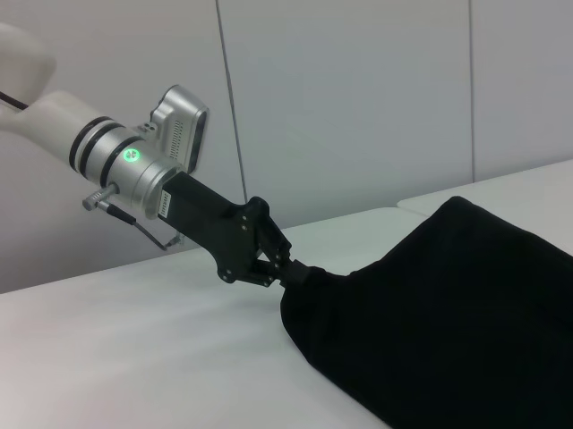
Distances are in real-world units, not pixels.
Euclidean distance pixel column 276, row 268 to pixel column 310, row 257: 17.7 cm
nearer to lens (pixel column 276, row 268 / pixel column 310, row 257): Pixel column 276, row 268
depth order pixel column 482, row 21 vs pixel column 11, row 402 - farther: Pixel column 482, row 21
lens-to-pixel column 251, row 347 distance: 46.0 cm
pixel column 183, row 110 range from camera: 53.7 cm
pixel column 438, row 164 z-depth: 92.0 cm
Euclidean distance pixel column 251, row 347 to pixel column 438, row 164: 57.5 cm
